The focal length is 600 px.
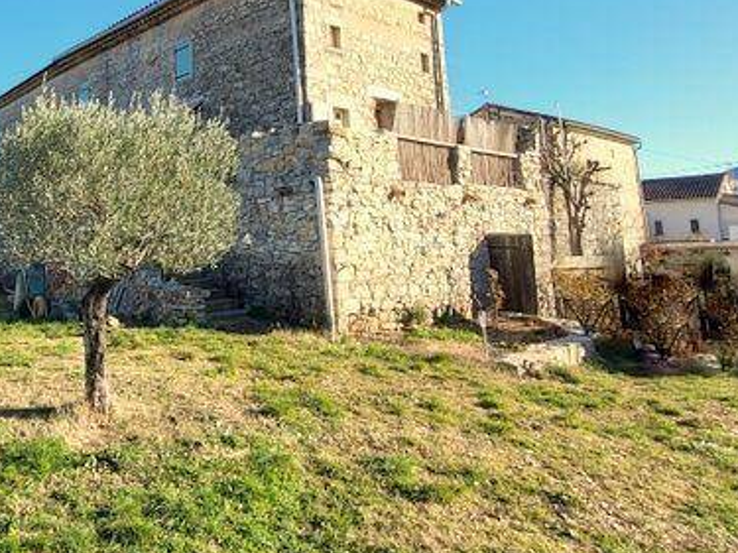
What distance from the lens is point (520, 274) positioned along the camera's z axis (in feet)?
49.0

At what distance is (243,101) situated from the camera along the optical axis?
15.5 metres

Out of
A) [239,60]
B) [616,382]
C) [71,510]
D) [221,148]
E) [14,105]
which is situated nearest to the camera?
[71,510]

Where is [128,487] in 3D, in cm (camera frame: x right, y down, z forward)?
(-177, 150, 438)

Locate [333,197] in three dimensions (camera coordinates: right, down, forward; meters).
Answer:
(-0.72, -1.48, 11.00)

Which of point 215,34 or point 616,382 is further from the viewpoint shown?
point 215,34

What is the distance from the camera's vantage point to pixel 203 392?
22.6 feet

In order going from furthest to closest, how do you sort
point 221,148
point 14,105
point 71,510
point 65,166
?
point 14,105
point 221,148
point 65,166
point 71,510

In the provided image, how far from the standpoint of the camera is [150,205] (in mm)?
5560

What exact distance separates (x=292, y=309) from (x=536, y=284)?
6259 millimetres

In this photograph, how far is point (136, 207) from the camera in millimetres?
5467

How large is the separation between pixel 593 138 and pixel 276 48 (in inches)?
967

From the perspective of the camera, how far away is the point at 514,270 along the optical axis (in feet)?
49.1

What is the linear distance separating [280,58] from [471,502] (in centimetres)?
1240

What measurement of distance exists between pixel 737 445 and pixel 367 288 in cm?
554

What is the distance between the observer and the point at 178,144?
588 cm

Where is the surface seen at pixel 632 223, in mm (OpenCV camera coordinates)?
(13163, -3369, 36552)

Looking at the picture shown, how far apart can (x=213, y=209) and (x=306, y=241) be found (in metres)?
4.77

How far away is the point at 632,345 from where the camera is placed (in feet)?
44.3

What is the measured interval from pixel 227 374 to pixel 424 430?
8.27 feet

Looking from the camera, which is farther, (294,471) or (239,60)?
(239,60)

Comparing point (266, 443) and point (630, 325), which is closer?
point (266, 443)

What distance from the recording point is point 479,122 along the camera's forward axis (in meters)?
15.3
